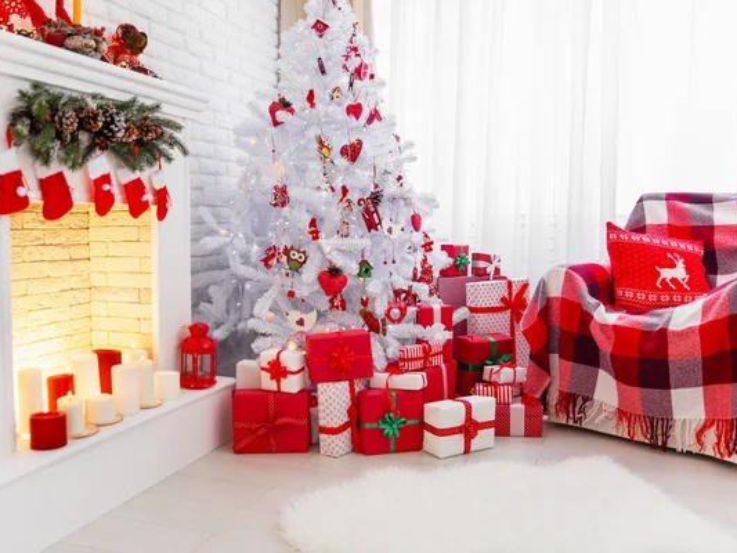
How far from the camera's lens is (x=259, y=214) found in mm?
2907

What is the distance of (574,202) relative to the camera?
3.37 m

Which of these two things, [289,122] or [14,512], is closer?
[14,512]

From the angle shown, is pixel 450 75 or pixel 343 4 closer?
pixel 343 4

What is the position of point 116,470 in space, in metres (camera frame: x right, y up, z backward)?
(-0.71, -0.55, -1.84)

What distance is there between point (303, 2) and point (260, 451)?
2.60 metres

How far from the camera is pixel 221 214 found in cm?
325

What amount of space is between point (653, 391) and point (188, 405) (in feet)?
5.22

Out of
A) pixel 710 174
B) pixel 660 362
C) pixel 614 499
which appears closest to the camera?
pixel 614 499

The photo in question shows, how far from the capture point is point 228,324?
9.20 ft

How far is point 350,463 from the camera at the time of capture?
2.17 meters

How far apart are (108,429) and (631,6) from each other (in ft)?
10.0

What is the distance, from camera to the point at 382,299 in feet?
8.62

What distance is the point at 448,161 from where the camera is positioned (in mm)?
3662

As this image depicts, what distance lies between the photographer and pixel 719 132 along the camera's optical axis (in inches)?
127

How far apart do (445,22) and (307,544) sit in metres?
2.93

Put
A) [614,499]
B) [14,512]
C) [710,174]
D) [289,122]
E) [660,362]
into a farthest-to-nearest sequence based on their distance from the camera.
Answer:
[710,174] → [289,122] → [660,362] → [614,499] → [14,512]

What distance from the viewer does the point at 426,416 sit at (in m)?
2.28

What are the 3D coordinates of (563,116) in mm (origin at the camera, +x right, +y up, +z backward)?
(1013, 830, -3397)

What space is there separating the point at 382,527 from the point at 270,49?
2.92m

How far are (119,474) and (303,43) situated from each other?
1.83 m

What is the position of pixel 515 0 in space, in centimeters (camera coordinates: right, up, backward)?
(78, 147, -347)

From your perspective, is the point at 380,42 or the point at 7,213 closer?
the point at 7,213
